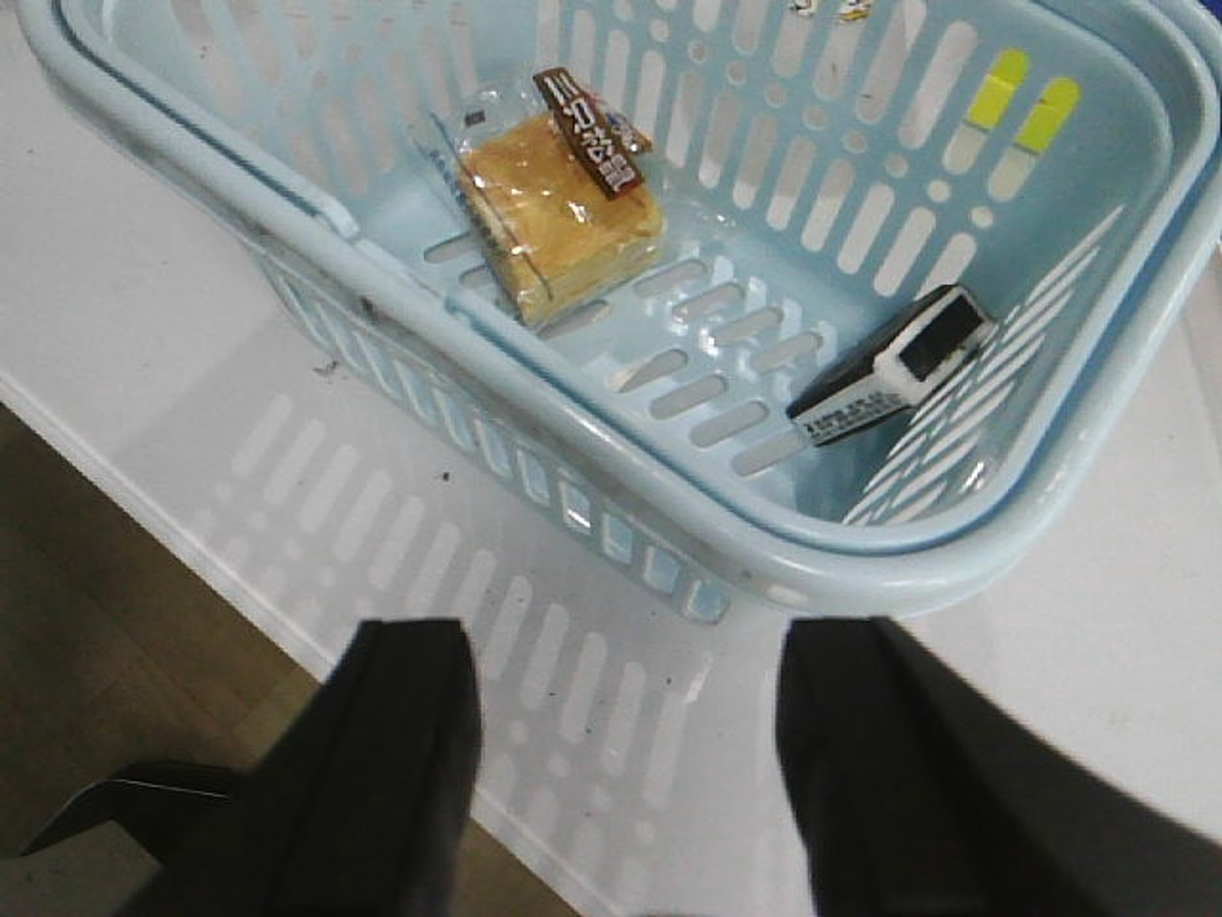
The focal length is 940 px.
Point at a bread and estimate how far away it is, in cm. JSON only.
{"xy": [562, 243], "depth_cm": 39.8}
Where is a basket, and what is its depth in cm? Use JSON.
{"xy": [1012, 148], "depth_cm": 33.6}
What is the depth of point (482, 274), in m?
0.44
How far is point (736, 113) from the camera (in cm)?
40.1
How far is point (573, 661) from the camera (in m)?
0.37
